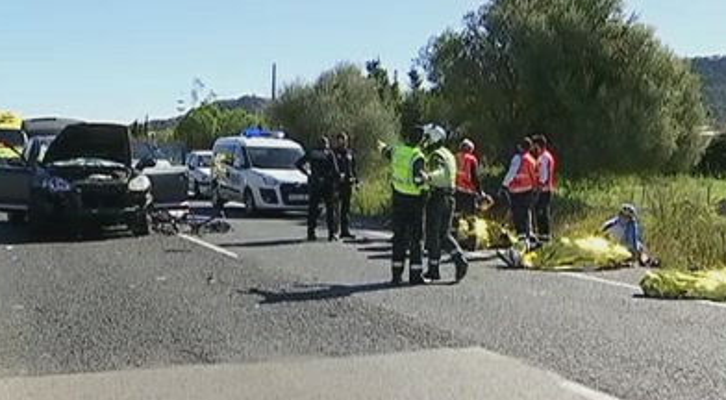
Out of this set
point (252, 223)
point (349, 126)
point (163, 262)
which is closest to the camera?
point (163, 262)

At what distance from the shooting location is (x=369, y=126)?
1682 inches

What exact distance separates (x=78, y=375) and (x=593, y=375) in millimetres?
3598

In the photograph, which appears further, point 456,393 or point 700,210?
point 700,210

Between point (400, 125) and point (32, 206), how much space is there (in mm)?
28155

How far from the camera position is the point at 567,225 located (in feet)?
63.8

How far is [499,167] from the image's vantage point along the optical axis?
28.8 meters

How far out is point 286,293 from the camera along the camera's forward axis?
1142 cm

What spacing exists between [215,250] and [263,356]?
818 centimetres

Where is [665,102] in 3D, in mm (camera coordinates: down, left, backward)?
(-2367, -7361, -26636)

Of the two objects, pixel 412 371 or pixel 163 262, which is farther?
pixel 163 262

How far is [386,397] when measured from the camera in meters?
6.82

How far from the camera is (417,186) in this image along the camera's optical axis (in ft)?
40.9

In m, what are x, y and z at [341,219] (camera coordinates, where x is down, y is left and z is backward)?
(0.35, 0.38, -19.26)

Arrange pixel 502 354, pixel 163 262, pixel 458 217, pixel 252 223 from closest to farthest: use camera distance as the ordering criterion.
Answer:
1. pixel 502 354
2. pixel 163 262
3. pixel 458 217
4. pixel 252 223

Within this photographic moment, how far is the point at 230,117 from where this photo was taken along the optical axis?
6402 centimetres

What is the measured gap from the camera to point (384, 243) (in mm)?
17915

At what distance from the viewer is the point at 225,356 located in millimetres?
8057

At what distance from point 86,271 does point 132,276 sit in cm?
98

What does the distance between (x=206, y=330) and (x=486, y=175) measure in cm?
1990

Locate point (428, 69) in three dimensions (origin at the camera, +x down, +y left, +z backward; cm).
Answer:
(-355, -178, -2940)

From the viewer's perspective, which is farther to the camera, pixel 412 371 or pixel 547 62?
pixel 547 62

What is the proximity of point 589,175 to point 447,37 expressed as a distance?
550cm
